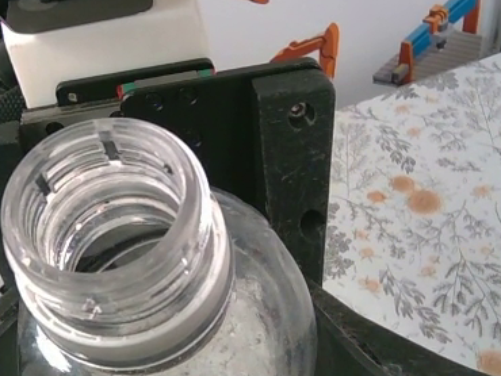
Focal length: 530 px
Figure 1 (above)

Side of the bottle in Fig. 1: left.
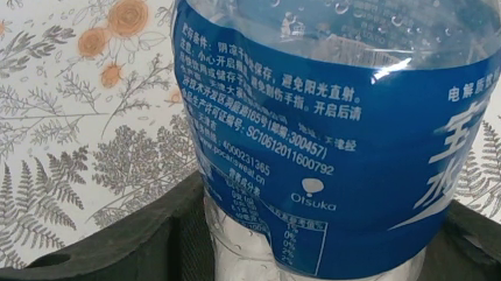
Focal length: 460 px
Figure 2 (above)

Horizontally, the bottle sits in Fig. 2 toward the right.
